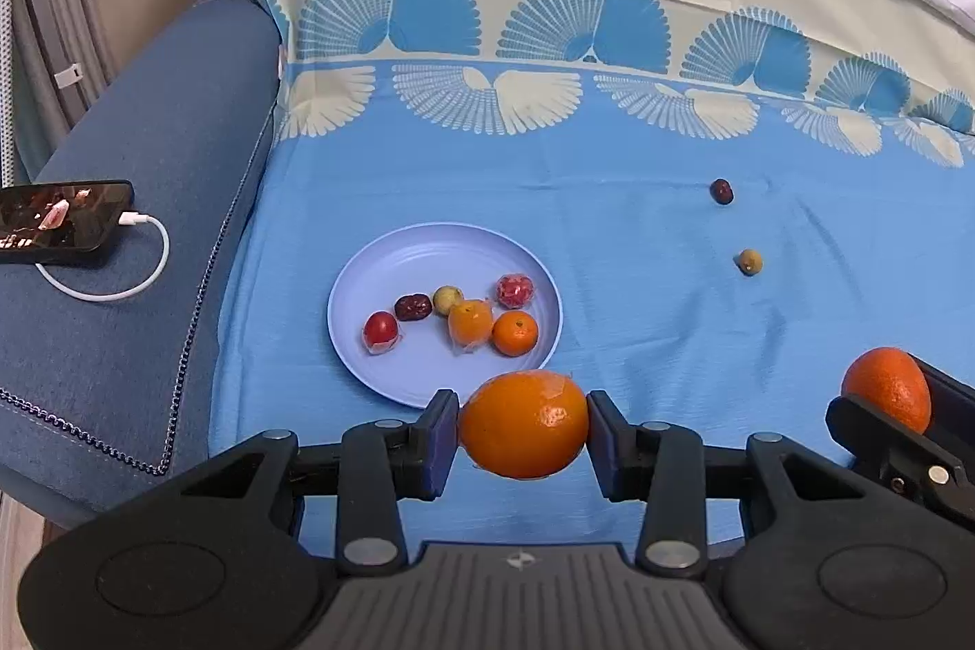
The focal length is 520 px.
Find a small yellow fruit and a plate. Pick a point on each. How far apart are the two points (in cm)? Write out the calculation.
Small yellow fruit: pixel (749, 260), depth ≈ 51.5 cm
Plate: pixel (375, 369), depth ≈ 39.8 cm
Offset in the image plane ≈ 37.3 cm
Depth offset = 51.5 - 39.8 = 11.7 cm
Straight-line distance = √(offset in the image plane² + depth offset²) = √(37.3² + 11.7²) = 39.1 cm
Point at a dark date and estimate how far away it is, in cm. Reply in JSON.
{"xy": [721, 191], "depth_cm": 59.1}
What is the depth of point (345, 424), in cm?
36.6
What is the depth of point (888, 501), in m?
0.061
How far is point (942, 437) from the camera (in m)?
0.132
